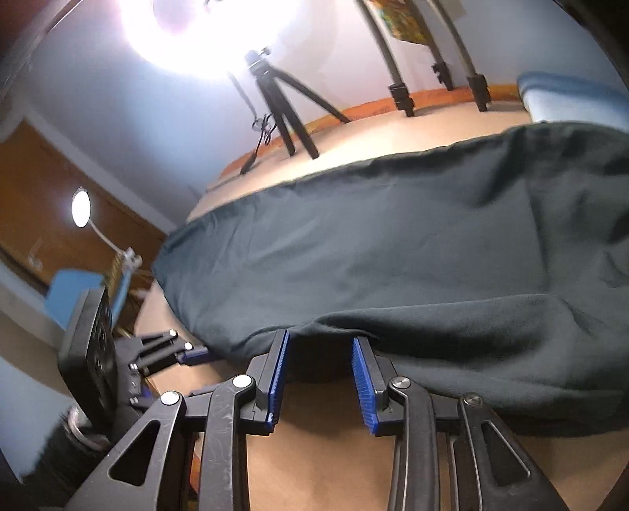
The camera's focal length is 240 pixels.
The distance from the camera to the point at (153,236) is 1472 mm.
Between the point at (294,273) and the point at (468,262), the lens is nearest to the point at (468,262).
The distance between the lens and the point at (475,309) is 110 mm.
